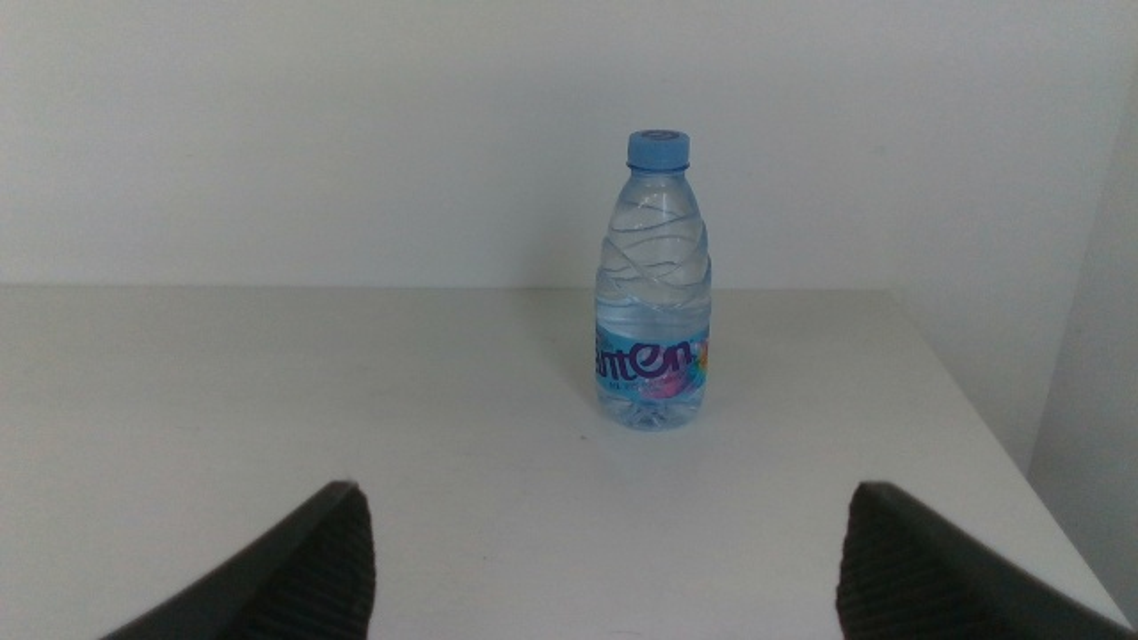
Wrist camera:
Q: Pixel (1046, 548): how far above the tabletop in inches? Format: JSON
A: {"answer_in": 0.0}
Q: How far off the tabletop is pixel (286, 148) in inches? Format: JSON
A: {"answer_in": 4.5}
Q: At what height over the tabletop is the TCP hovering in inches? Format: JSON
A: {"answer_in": 6.8}
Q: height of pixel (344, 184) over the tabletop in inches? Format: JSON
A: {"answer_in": 3.5}
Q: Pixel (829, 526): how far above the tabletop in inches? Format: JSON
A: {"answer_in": 0.0}
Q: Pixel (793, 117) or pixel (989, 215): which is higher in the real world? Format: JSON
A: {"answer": "pixel (793, 117)"}
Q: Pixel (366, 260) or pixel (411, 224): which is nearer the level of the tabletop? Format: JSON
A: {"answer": "pixel (366, 260)"}
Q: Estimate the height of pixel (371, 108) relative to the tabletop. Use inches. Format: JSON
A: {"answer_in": 5.7}
